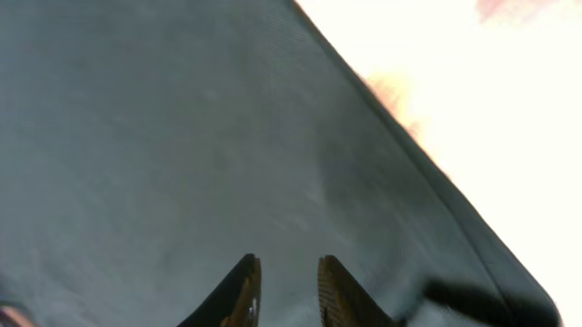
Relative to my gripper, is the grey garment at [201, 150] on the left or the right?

left

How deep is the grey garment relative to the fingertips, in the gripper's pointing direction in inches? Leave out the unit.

2.8

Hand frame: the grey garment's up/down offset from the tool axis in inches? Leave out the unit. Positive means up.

0.5

